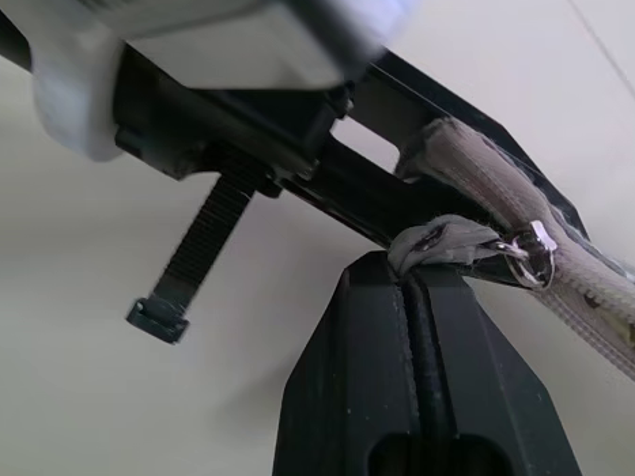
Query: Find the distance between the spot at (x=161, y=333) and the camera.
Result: around 12.9 cm
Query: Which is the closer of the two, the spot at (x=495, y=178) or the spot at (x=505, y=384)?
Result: the spot at (x=505, y=384)
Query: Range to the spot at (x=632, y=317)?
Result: around 8.5 cm
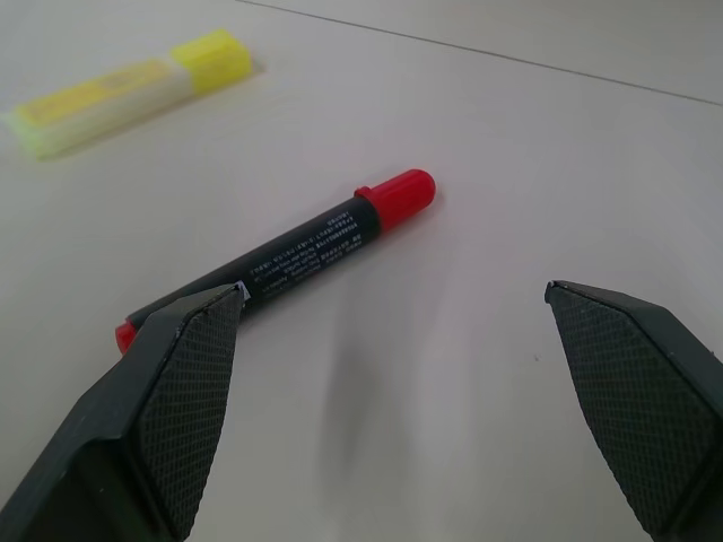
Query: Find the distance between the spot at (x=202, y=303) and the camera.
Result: around 8.1 cm
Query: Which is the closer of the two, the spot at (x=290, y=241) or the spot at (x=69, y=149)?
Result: the spot at (x=290, y=241)
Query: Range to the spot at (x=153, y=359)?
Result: around 6.4 cm
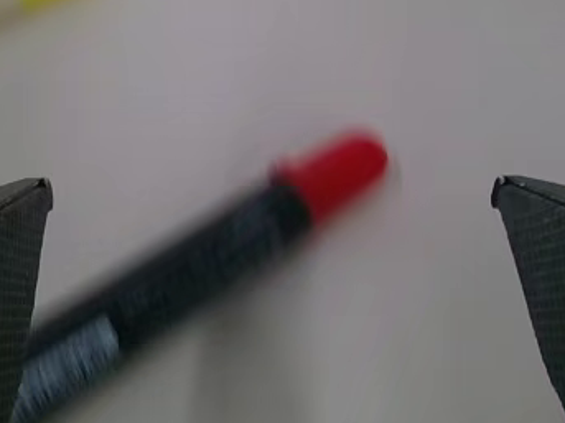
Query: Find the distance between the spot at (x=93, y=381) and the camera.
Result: around 13.8 cm
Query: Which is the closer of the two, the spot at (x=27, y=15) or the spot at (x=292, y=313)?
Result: the spot at (x=292, y=313)
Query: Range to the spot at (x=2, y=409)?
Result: around 7.6 cm
